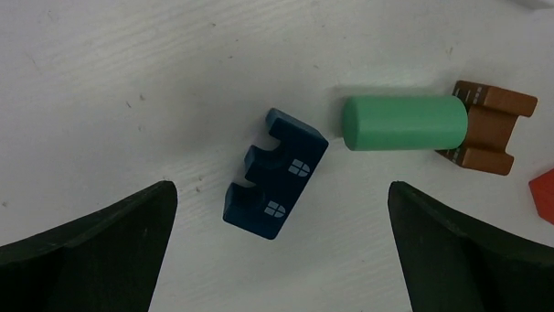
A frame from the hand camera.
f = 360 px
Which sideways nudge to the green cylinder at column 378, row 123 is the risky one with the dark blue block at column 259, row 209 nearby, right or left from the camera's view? Left
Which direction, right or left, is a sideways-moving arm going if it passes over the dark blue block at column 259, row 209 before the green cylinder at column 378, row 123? Right
